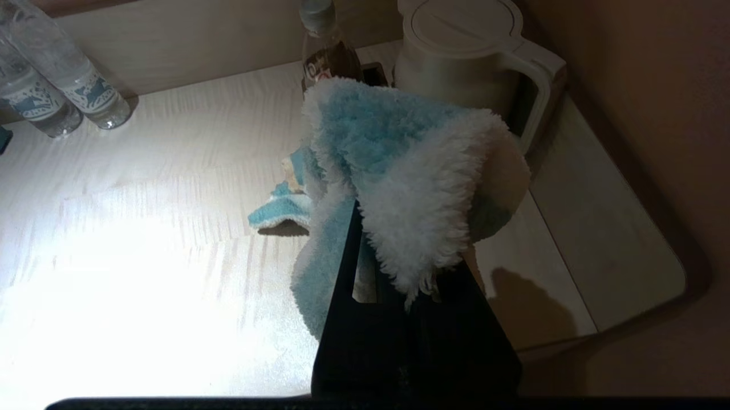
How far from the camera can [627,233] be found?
30.3cm

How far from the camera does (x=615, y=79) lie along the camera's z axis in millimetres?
302

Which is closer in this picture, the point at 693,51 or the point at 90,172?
the point at 693,51

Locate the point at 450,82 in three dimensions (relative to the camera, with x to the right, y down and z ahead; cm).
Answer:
(8.3, -12.1, 35.7)

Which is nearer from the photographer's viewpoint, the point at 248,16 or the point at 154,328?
the point at 154,328

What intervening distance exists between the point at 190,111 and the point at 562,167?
56.3 centimetres

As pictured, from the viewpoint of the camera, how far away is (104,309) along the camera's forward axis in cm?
45.2

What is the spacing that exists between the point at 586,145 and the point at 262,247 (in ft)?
1.234

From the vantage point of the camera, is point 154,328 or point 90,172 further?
point 90,172

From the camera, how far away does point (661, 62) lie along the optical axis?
258 mm

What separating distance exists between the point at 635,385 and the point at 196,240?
0.535 metres

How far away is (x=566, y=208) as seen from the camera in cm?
38.7

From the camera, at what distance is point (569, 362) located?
1.432 feet

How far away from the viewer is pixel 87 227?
51.7 centimetres

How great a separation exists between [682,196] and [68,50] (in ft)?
2.391

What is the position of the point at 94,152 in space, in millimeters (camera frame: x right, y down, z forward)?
(-438, -88, 593)

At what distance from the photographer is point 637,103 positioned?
28.6cm
